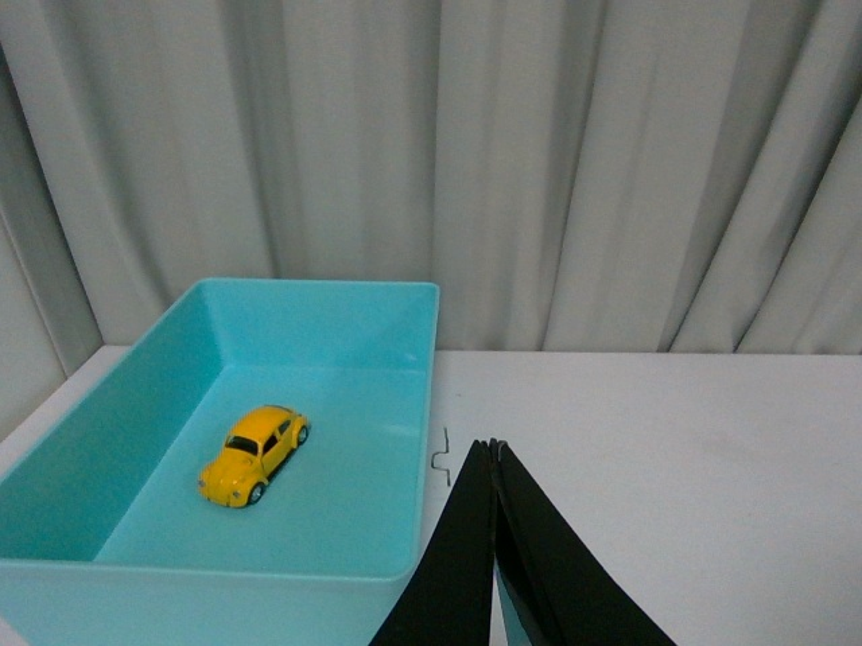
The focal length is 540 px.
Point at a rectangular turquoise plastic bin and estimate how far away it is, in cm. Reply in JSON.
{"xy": [321, 552], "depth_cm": 38.1}
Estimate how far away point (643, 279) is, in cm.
55.2
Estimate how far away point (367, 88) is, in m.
0.46
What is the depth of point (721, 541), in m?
0.40
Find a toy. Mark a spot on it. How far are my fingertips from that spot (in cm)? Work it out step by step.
Where the fingertips would meet: pixel (477, 443), depth: about 10.2 cm
Toy: pixel (264, 438), depth: about 42.3 cm
Ahead = object depth - fingertip depth = 42.3 - 10.2 = 32.1 cm
Right of the fingertips: about -14.0 cm
Down from the fingertips: about 6.3 cm
Total distance = sqrt(ahead^2 + right^2 + down^2) = sqrt(32.1^2 + (-14.0)^2 + 6.3^2) = 35.6 cm
